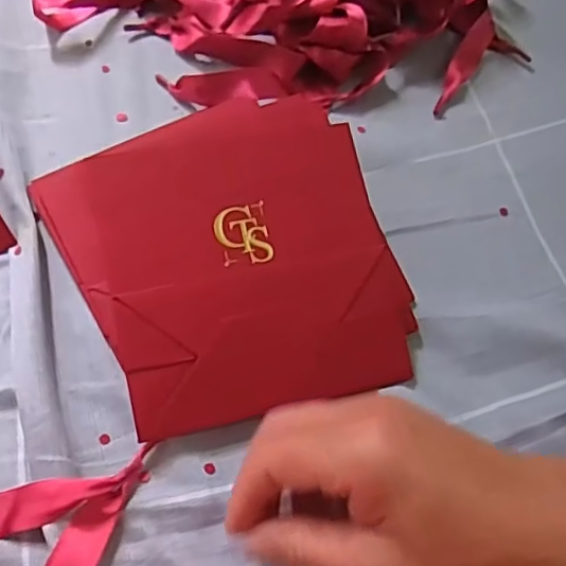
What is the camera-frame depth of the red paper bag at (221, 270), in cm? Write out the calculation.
Opposite edges: (170, 122), (277, 407)
Actual span parallel to the image plane ≈ 15.5 cm
Apparent span = √((277 - 170)² + (407 - 122)²) = 304 px
Focal length ≈ 620 px
Depth = focal length · actual span / apparent span = 620 · 15.5 / 304 = 31.6 cm
